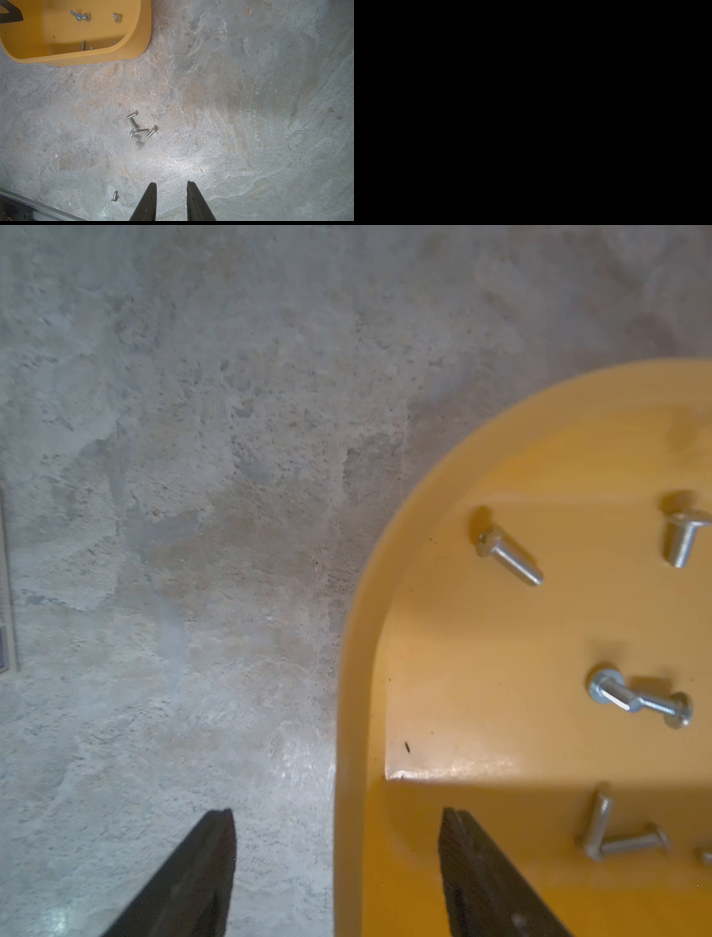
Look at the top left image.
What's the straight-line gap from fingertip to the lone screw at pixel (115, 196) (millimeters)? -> 233 millimeters
